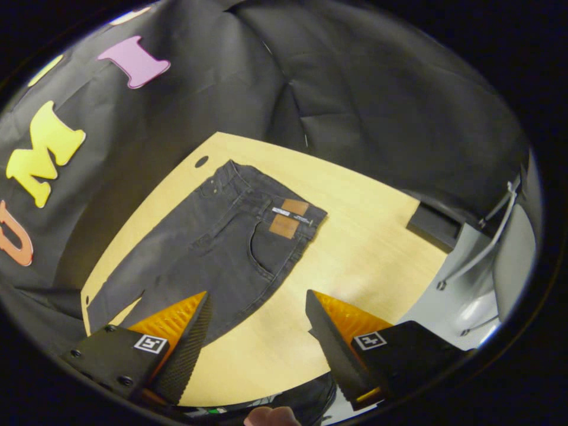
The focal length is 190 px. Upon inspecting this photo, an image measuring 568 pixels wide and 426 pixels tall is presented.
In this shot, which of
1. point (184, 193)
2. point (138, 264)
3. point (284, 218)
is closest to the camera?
point (284, 218)

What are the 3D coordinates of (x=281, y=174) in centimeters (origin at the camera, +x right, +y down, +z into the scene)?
(-0.4, -8.1, 34.4)

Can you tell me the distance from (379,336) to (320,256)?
0.544 feet

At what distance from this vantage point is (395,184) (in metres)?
0.87

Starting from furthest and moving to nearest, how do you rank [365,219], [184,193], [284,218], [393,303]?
[184,193] → [284,218] → [365,219] → [393,303]

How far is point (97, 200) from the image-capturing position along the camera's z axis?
394 millimetres

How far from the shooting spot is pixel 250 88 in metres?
0.56

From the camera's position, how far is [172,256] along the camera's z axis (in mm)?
332

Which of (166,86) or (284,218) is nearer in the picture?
(284,218)

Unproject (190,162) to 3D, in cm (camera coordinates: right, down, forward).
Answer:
(-30.6, -19.5, 55.3)

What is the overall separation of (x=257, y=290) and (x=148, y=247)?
1.050 ft

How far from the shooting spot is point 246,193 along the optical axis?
340 millimetres

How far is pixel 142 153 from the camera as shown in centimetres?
45.5

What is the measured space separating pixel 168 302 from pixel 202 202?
0.25 metres

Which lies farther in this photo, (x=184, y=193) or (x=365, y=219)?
(x=184, y=193)

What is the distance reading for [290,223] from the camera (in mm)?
263

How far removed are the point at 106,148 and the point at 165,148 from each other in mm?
213

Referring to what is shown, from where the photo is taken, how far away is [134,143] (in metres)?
0.41

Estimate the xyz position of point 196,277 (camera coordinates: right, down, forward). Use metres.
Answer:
(-0.146, 0.126, 0.279)

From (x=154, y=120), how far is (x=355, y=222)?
62.6 cm

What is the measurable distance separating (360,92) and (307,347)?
0.82m

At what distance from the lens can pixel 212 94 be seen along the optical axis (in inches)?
19.84

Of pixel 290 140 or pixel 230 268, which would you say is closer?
pixel 230 268
